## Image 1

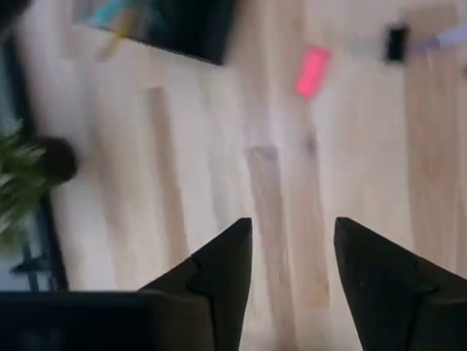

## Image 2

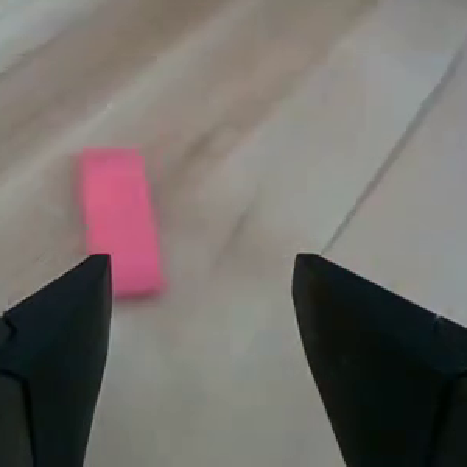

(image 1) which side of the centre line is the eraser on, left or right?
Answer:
Right
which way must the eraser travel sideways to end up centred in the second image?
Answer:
Right
